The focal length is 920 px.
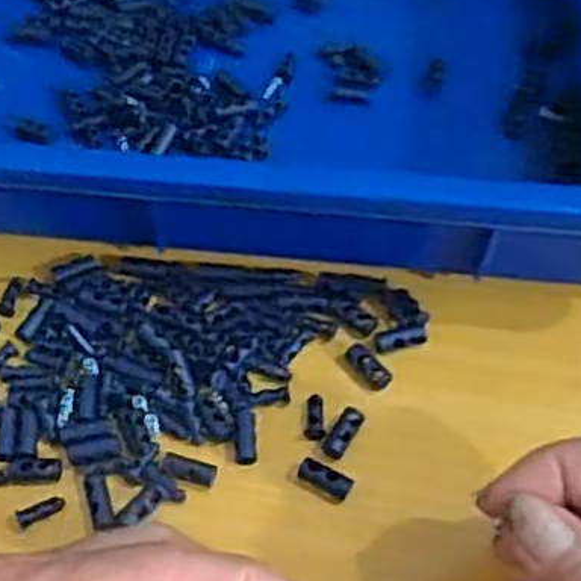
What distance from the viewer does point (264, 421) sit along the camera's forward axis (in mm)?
325

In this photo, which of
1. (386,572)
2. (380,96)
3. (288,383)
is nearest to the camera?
(386,572)

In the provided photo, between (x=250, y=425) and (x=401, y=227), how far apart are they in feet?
0.291

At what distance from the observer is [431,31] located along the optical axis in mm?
427

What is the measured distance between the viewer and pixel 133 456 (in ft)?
1.019

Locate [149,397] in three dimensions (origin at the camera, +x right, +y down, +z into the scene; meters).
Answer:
(-0.050, 0.038, 0.321)

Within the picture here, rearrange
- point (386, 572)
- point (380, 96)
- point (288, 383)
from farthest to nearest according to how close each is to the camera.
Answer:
point (380, 96), point (288, 383), point (386, 572)

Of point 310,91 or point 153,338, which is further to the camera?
point 310,91

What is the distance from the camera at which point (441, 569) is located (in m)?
0.296

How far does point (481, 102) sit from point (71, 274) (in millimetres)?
186

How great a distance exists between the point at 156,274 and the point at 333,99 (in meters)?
0.115

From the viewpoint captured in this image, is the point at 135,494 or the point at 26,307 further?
the point at 26,307

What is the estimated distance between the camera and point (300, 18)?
0.435 meters

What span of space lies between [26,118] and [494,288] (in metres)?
0.207

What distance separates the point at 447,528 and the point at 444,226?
104mm

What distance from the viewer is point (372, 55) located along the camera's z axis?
421mm

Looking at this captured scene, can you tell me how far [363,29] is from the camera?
43.0cm

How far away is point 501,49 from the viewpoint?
41.8 centimetres

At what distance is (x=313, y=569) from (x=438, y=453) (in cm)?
5.9

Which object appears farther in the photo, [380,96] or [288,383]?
[380,96]

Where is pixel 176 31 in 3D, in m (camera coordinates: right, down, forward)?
(-0.053, -0.119, 0.429)

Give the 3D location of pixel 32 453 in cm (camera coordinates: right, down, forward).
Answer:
(-9.0, 5.7, 31.2)

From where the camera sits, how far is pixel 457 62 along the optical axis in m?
0.415
